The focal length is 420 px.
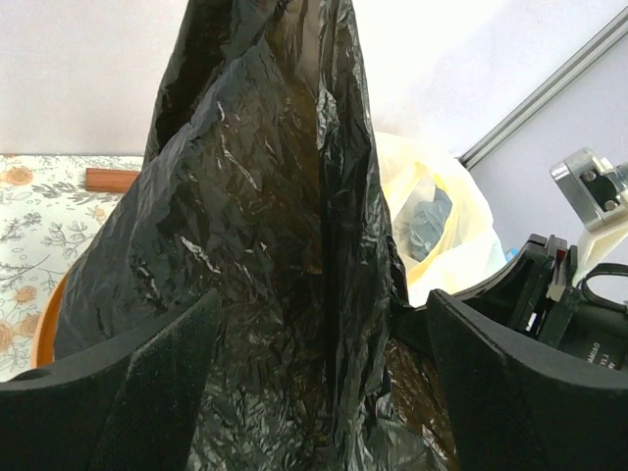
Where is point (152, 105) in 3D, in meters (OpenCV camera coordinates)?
(-0.209, -0.168, 0.555)

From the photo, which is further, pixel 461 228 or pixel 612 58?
pixel 612 58

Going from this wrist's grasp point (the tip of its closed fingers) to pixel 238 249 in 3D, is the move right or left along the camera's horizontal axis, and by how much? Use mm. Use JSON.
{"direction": "left", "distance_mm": 34}

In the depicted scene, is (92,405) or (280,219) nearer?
(92,405)

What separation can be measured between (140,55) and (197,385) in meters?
0.462

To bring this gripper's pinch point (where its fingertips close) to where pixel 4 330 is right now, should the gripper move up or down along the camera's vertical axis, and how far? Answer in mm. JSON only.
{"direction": "down", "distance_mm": 83}

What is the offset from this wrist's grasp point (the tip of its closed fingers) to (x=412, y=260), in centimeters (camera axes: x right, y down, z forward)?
(16.2, 2.2, 55.2)

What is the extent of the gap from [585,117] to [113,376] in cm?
90.8

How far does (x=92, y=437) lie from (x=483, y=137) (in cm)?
99.6

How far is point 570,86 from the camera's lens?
0.780 metres

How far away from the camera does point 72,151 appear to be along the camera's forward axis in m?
0.589

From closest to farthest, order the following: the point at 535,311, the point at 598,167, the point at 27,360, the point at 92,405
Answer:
the point at 92,405
the point at 598,167
the point at 535,311
the point at 27,360

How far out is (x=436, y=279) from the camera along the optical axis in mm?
581

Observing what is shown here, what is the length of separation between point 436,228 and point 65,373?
70.8 centimetres

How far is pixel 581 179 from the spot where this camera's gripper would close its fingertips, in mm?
159

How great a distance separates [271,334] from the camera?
174mm

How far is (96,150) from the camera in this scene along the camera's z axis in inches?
23.77

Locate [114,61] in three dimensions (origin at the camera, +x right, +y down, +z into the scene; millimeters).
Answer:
(-222, -194, 478)

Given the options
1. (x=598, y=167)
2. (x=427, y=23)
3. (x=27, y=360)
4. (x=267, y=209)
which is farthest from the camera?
(x=427, y=23)

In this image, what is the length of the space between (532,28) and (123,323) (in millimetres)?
723

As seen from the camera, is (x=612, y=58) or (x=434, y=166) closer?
(x=434, y=166)

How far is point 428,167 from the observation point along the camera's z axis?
584 mm

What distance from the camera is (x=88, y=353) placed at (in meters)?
0.091

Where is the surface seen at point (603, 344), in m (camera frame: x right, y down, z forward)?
(0.157, 0.059, 0.219)

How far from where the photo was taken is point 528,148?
0.869 m

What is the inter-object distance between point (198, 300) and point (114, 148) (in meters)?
0.557

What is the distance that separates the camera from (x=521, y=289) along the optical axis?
9.38 inches
